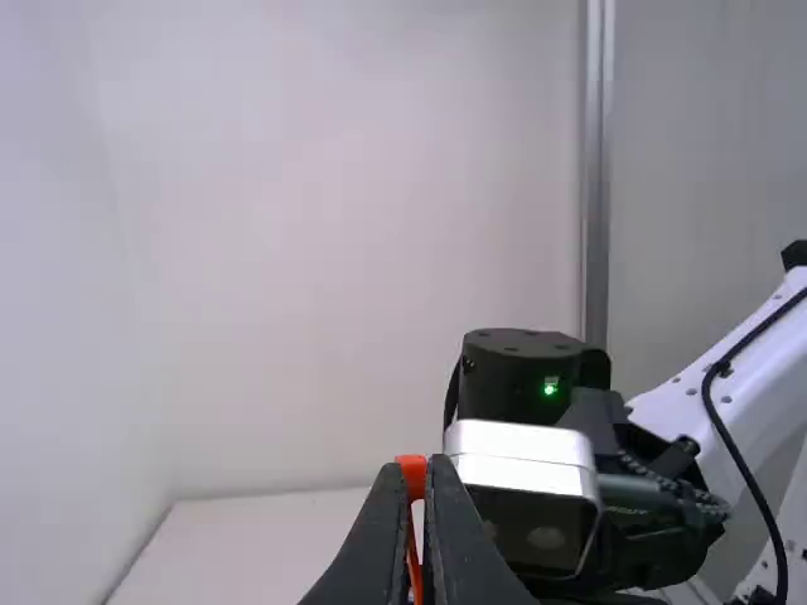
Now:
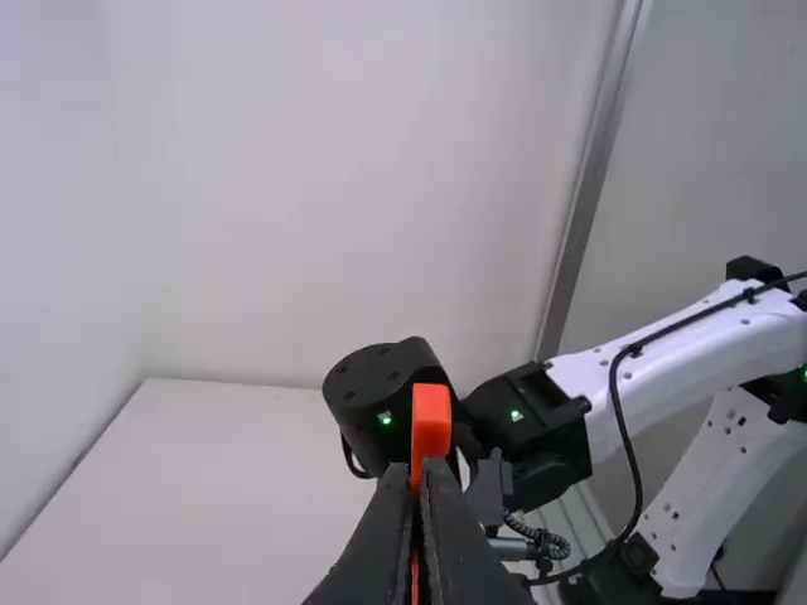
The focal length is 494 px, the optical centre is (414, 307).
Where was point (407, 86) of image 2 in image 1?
[394, 161]
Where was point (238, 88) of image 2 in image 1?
[235, 195]
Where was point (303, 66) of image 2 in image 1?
[292, 162]
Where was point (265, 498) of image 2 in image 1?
out of view
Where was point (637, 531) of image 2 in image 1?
[757, 585]
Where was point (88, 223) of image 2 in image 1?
[103, 347]
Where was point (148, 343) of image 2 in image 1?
[175, 464]
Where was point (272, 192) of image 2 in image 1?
[280, 286]
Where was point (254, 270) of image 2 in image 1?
[273, 369]
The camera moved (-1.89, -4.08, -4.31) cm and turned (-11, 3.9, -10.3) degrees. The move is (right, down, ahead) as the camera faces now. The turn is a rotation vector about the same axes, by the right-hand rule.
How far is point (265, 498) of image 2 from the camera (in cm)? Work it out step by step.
In image 1: out of view, so can't triangulate
Depth ≈ 72.6 cm
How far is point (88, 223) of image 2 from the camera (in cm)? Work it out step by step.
In image 1: (103, 347)
Lens distortion: small
Corrected for the turn = (103, 347) rotated by (11, -3.9, 10.3) degrees = (55, 189)
Disparity in y = 189 - 223 = -34 px
Pixels from centre = 189 - 307 = -118 px
Depth = (focal length * move down - pixels from centre * move ahead) / disparity = (494 * (-4.08) - (-118) * (-4.31)) / (-34) = (-2015.52 - 508.58) / (-34) = -2524.1 / (-34) = 74.2 cm
